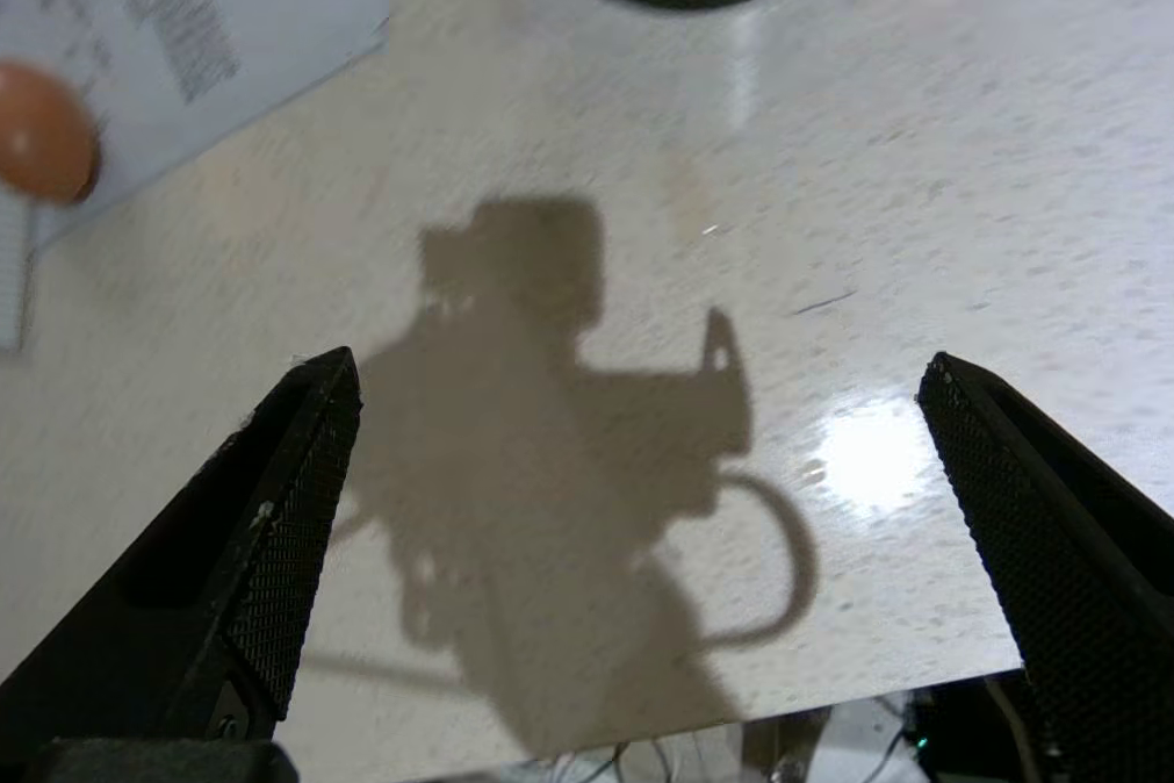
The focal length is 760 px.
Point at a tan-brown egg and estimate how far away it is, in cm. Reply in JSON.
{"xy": [27, 131], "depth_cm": 30.9}
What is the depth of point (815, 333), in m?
0.290
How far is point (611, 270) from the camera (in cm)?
30.3
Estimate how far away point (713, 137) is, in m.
0.294
